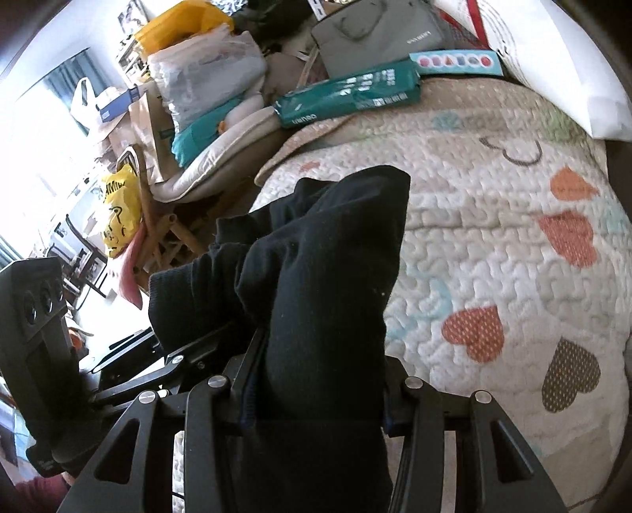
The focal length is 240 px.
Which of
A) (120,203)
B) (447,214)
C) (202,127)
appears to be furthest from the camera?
(120,203)

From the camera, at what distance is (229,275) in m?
0.131

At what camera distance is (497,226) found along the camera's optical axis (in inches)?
8.46

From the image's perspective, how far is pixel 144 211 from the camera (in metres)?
0.697

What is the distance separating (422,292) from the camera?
22.7 centimetres

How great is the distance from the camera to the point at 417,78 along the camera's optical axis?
31.8 cm

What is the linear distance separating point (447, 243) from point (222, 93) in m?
0.715

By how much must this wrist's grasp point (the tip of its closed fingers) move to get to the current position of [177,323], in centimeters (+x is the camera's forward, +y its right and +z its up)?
(0.2, -8.4, 0.5)

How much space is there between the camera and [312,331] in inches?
3.27

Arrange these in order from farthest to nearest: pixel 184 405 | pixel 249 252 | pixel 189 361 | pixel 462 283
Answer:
pixel 462 283
pixel 249 252
pixel 189 361
pixel 184 405

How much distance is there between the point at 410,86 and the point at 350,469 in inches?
20.08

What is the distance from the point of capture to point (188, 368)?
0.333ft

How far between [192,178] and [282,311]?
643 mm

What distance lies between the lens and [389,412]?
64 mm

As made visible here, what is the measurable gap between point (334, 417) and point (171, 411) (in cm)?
5.5

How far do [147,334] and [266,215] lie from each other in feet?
0.418

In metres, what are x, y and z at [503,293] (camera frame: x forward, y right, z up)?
(0.185, 0.189, -0.021)

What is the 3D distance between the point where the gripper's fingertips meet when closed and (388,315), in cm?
12.5

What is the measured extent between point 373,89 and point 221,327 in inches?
18.65

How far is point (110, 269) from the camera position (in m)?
0.760

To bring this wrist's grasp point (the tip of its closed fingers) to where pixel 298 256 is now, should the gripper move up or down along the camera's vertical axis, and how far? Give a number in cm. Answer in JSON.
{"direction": "up", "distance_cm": 4.3}

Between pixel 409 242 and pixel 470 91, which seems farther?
pixel 470 91

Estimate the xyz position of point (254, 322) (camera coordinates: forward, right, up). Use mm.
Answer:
(122, -30, -26)

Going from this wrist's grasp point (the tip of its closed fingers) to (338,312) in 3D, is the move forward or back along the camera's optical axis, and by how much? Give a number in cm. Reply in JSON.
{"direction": "back", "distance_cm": 4.5}

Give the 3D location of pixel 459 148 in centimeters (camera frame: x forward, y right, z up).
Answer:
(30.0, 23.6, 19.9)

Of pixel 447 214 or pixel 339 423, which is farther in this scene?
pixel 447 214
